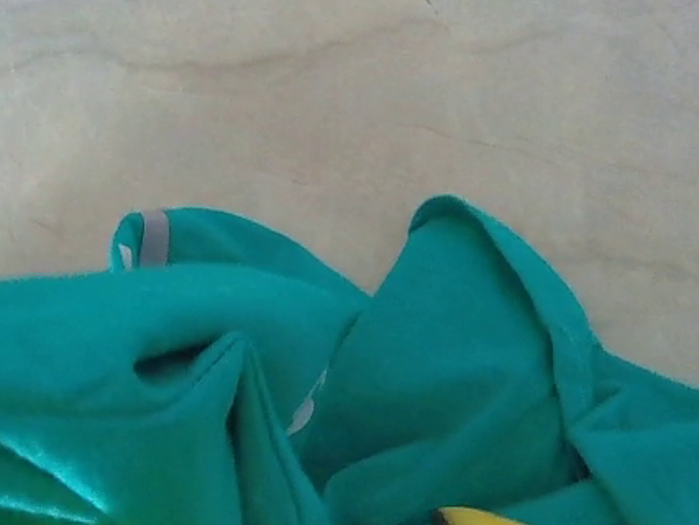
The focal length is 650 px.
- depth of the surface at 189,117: 34.6 cm
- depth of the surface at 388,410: 22.8 cm
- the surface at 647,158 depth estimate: 28.2 cm
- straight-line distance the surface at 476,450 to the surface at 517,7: 21.8 cm
